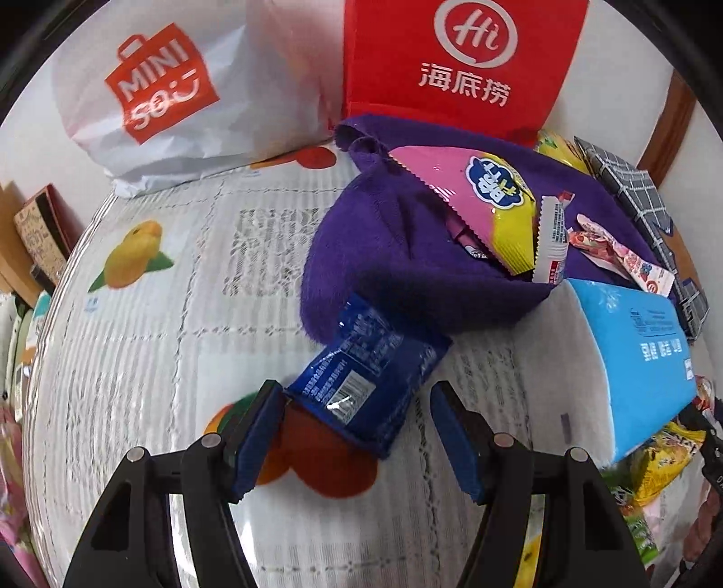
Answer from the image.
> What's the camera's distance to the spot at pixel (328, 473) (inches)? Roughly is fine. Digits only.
4
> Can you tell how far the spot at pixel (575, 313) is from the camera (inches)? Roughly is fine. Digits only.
4
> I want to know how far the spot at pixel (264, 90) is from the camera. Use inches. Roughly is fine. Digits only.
6
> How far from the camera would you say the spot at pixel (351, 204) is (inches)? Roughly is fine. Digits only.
5
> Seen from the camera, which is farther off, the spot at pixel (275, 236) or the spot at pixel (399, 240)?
spot at pixel (275, 236)
